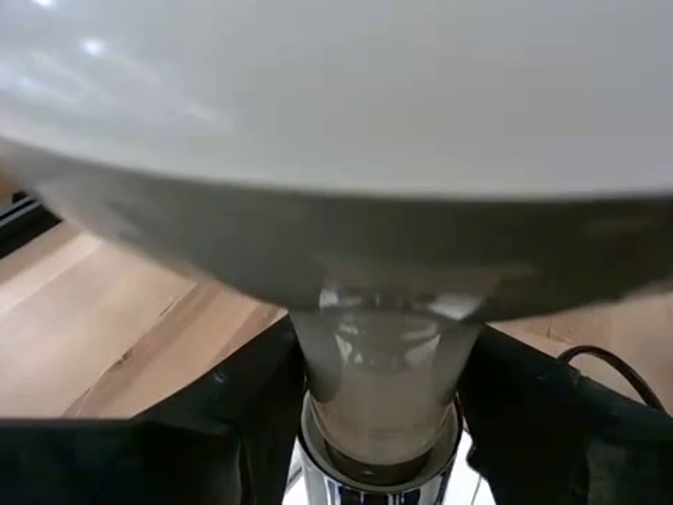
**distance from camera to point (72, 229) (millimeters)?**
309 millimeters.

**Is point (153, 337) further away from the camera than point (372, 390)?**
Yes.

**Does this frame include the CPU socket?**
No.

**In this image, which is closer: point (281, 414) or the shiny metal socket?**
Point (281, 414).

